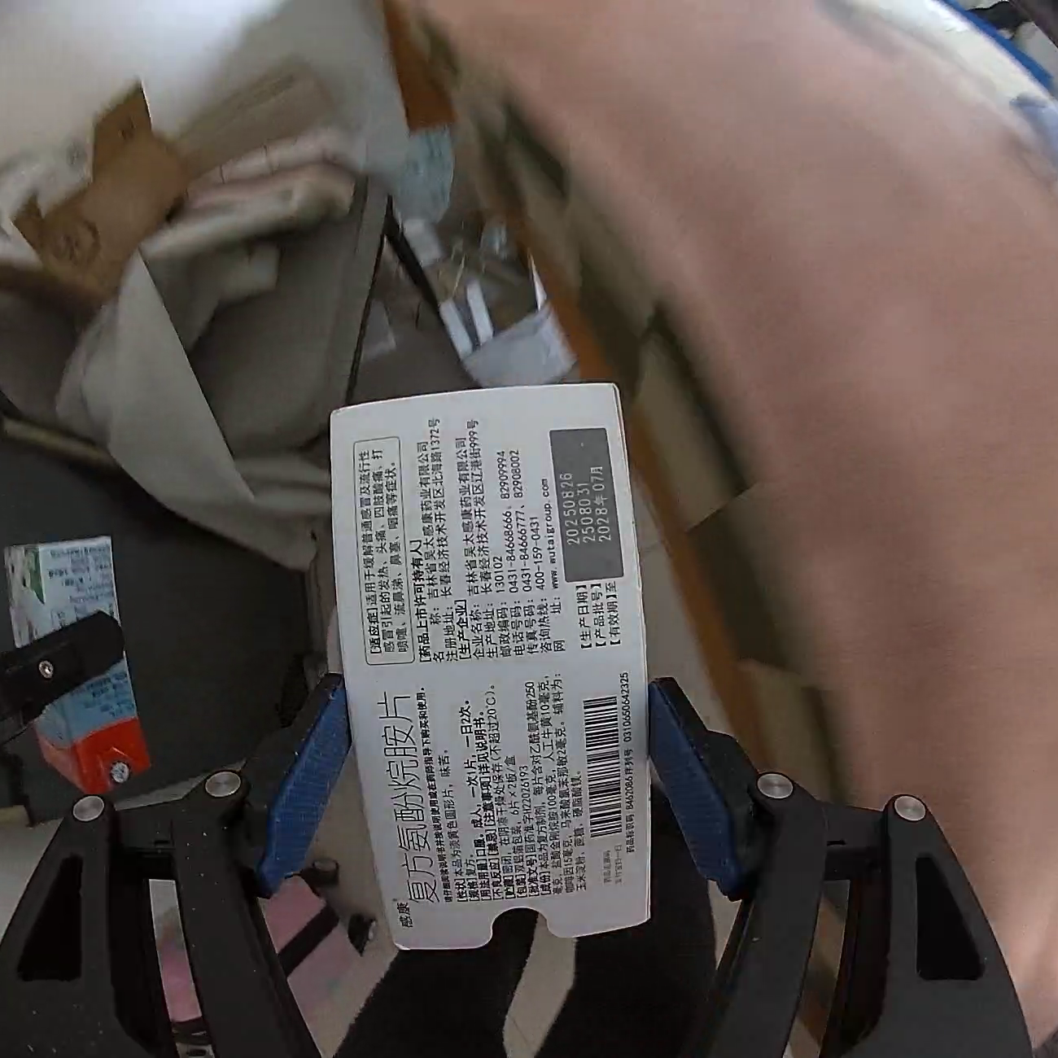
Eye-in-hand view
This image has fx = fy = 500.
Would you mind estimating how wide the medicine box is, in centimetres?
About 6.8 centimetres.
